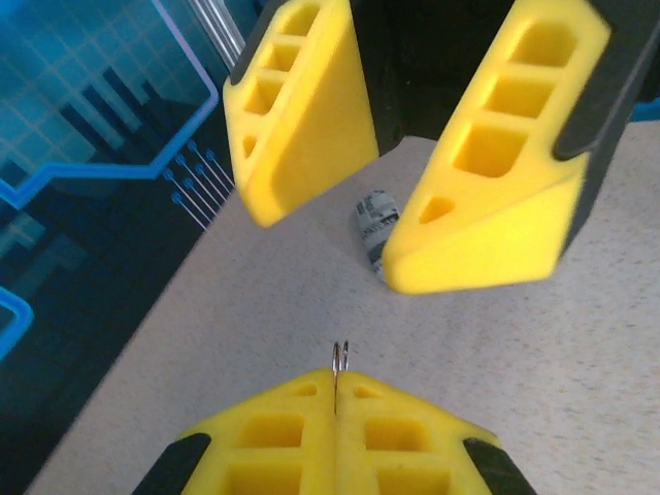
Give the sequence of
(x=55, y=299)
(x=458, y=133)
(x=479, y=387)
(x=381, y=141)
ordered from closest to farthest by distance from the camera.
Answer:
(x=458, y=133) < (x=381, y=141) < (x=479, y=387) < (x=55, y=299)

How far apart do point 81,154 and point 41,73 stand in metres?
0.107

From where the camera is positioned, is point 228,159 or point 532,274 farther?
point 228,159

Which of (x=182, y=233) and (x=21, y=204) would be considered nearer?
(x=21, y=204)

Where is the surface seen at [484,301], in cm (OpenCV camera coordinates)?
(17.3, 6.1, 44.8)

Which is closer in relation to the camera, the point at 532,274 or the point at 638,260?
the point at 532,274

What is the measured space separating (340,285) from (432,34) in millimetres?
437

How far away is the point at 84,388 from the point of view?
580 millimetres

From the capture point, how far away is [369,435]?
0.229 feet

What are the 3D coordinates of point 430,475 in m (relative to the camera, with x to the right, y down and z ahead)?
(0.015, 0.033, 0.058)

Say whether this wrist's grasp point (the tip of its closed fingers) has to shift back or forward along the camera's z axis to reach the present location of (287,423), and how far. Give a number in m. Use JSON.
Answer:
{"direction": "back", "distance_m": 0.022}

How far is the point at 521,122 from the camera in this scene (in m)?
0.072

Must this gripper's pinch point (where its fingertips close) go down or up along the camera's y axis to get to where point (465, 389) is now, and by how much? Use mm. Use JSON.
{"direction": "down", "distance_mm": 107}

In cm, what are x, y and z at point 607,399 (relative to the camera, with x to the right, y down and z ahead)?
(24.2, 13.3, 34.6)

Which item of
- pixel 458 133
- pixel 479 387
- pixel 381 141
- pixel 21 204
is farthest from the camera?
pixel 21 204

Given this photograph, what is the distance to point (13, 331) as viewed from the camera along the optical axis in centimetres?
50.6

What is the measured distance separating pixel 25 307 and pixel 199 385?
0.808 feet

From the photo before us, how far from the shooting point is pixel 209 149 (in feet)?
2.444

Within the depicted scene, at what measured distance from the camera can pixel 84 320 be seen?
1.889 feet

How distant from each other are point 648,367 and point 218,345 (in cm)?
48.5

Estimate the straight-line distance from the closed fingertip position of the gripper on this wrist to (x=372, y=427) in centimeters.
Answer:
2.4

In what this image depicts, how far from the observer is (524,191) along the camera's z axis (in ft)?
0.222

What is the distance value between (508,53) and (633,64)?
0.020 meters

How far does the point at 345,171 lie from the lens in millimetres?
131

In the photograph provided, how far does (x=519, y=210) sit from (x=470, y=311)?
15.99 inches

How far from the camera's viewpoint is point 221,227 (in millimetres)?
736

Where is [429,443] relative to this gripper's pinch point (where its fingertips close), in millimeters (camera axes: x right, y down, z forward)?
(15, -3, -29)
